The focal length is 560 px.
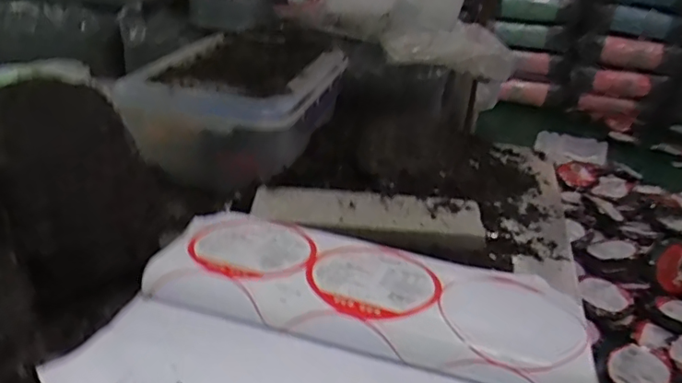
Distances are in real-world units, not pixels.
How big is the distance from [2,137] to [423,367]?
46.4 centimetres

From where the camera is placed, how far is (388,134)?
3.143 feet

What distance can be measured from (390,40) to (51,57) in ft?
2.532

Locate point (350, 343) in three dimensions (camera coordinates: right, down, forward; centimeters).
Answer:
(1.0, 15.7, 58.1)

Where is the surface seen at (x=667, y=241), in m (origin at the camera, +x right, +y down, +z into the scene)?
(1.190, 0.183, 2.051)

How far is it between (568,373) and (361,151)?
19.35 inches

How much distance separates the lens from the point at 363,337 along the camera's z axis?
1.889 ft

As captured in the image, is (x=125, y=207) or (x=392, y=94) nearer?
(x=125, y=207)

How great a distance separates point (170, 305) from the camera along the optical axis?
1.991 ft

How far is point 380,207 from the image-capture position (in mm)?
817

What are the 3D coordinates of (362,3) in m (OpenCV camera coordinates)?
(0.049, -0.429, 1.280)

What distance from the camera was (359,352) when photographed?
57.8cm

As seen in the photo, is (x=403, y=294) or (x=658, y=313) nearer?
(x=403, y=294)

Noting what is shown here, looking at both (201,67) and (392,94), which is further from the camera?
(392,94)

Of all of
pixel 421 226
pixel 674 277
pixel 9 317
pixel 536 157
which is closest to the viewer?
pixel 9 317

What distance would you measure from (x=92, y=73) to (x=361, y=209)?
81.4 centimetres

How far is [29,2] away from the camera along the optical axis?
4.197ft

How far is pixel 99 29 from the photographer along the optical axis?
1.276 meters

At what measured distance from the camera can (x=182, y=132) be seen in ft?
2.752

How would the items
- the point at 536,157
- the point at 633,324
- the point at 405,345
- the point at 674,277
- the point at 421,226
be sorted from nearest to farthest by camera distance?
the point at 405,345
the point at 421,226
the point at 536,157
the point at 633,324
the point at 674,277

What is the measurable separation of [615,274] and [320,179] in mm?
1308

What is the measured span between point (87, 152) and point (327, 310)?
29.2 cm

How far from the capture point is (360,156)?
0.919 metres
